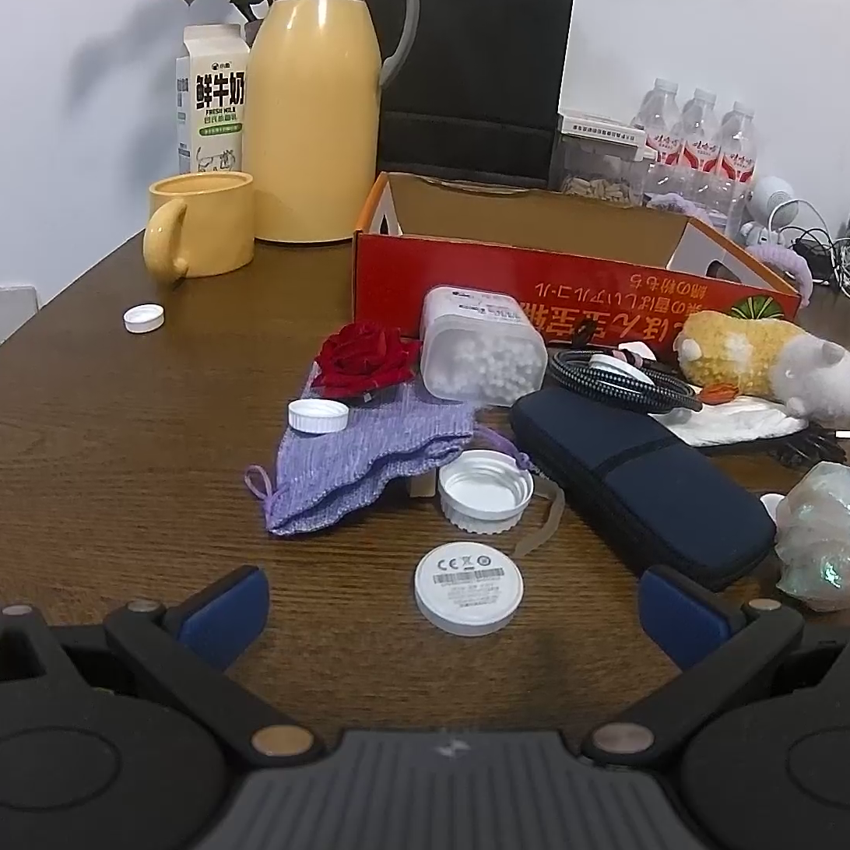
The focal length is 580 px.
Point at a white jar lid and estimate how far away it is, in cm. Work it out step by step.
Position in the image: (486, 489)
Opposite edges: (439, 491), (532, 491)
Size in the image = 532 − 439 = 93 px
True size ≈ 4.0 cm
Distance = focal length × true size ÷ size in the image = 580 × 4.0 ÷ 93 = 24.9 cm
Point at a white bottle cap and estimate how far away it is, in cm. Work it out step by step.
Position in the image: (468, 588)
Opposite edges: (415, 588), (522, 588)
Size in the image = 522 − 415 = 107 px
True size ≈ 4.0 cm
Distance = focal length × true size ÷ size in the image = 580 × 4.0 ÷ 107 = 21.7 cm
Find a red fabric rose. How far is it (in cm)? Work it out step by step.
Position in the image: (361, 360)
Opposite edges: (320, 370), (416, 340)
Size in the image = √((416 − 320)² + (370 − 340)²) = 101 px
True size ≈ 5.4 cm
Distance = focal length × true size ÷ size in the image = 580 × 5.4 ÷ 101 = 31.0 cm
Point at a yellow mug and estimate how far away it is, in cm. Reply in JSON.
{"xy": [201, 222], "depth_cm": 42.8}
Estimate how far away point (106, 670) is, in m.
0.080
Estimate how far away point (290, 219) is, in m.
0.521
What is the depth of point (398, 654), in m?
0.193
